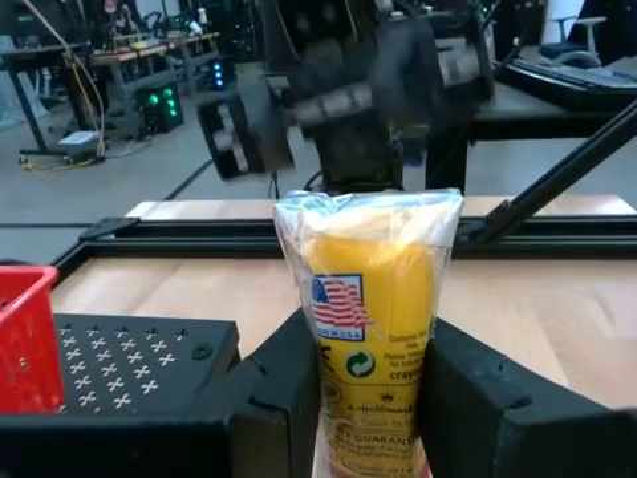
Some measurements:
Question: Depth estimate for the yellow crayon packet located at column 369, row 339, please.
A) 0.160 metres B) 0.082 metres
Answer: B

Question: Depth estimate for the point at column 181, row 24, please.
A) 1.047 metres B) 3.085 metres C) 1.797 metres D) 5.294 metres
Answer: D

Question: Depth estimate for the point at column 527, row 226, please.
A) 0.310 metres B) 0.504 metres C) 0.191 metres
Answer: B

Question: Depth estimate for the point at column 64, row 182, please.
A) 5.774 metres B) 9.715 metres C) 3.432 metres
Answer: C

Question: Depth estimate for the point at column 358, row 315, please.
A) 0.265 metres B) 0.045 metres C) 0.081 metres D) 0.147 metres
Answer: C

